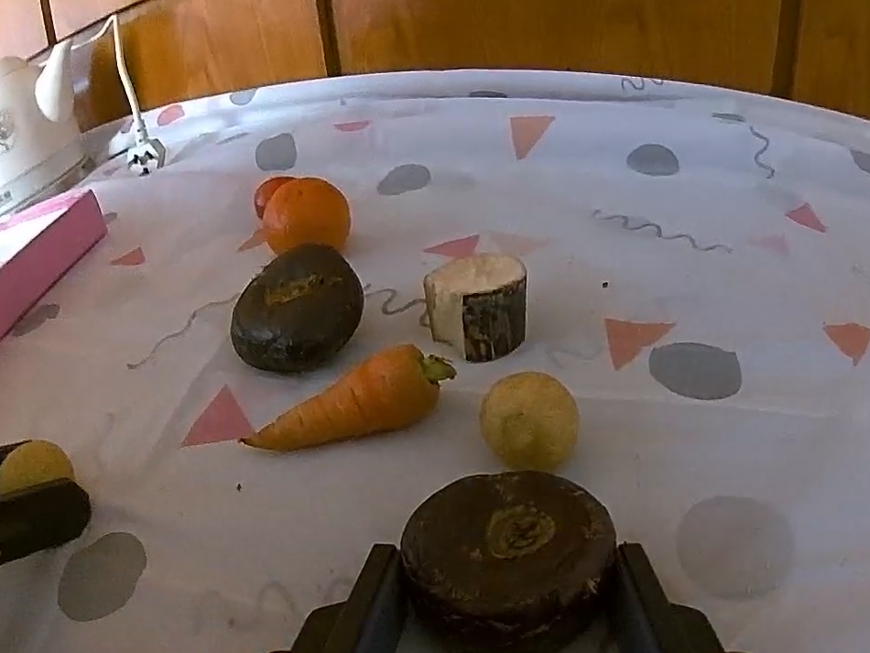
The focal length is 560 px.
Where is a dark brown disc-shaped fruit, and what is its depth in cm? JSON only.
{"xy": [508, 575], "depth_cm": 9.9}
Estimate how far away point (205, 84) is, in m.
0.431
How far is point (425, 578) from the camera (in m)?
0.101
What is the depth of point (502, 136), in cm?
29.2
